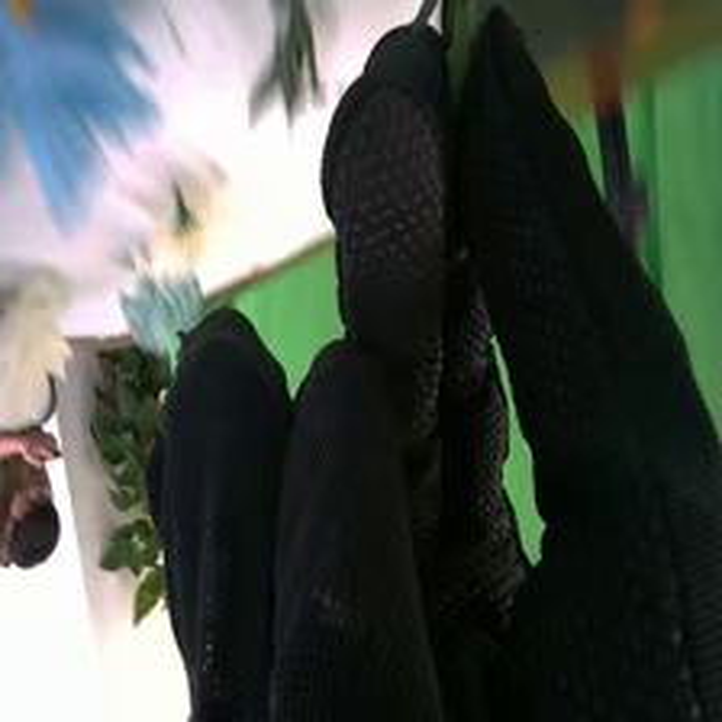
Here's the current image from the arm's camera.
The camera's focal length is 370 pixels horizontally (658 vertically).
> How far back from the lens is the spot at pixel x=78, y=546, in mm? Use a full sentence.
The spot at pixel x=78, y=546 sits 2242 millimeters from the camera.
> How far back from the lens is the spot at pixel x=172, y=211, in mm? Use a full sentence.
The spot at pixel x=172, y=211 sits 179 millimeters from the camera.
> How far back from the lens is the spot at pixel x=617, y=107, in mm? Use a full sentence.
The spot at pixel x=617, y=107 sits 330 millimeters from the camera.
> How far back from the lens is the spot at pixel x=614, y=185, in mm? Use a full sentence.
The spot at pixel x=614, y=185 sits 347 millimeters from the camera.
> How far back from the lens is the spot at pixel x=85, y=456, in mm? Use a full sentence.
The spot at pixel x=85, y=456 sits 2381 millimeters from the camera.
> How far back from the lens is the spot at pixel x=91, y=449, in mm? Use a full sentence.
The spot at pixel x=91, y=449 sits 2421 millimeters from the camera.
